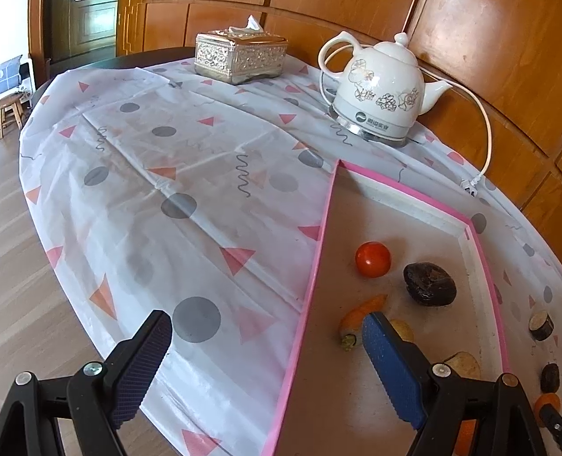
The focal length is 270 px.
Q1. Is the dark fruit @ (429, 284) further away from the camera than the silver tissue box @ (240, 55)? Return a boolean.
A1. false

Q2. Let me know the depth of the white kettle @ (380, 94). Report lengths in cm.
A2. 36.0

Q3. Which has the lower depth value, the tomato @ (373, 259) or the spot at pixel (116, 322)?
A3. spot at pixel (116, 322)

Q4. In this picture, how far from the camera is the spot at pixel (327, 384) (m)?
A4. 0.143

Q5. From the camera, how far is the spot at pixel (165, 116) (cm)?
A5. 32.4

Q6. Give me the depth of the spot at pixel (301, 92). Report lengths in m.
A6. 0.487

